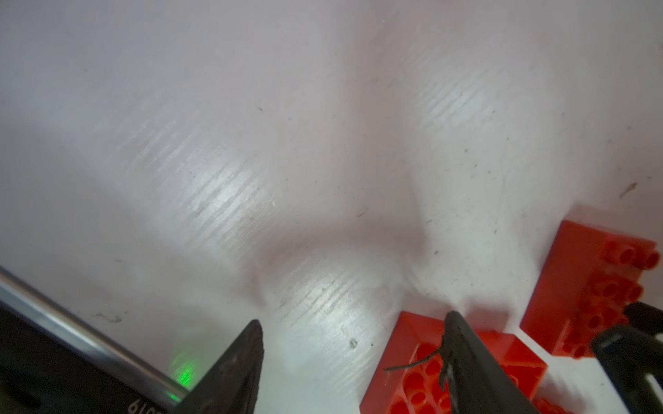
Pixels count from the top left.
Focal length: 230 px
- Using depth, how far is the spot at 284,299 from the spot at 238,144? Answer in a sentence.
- In the real scene, the spot at 284,299 and the spot at 238,144 are separated by 2.7 inches, point to point.
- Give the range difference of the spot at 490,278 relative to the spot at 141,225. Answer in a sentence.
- In this image, the spot at 490,278 is behind the spot at 141,225 by roughly 1.3 inches.
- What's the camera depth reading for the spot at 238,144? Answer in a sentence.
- From the lens, the spot at 238,144 is about 3.6 inches away.
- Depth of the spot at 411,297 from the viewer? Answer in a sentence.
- The camera is separated from the spot at 411,297 by 4.7 inches.
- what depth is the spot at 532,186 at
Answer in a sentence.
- The depth of the spot at 532,186 is 4.5 inches.
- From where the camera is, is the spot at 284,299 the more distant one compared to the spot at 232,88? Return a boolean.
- true
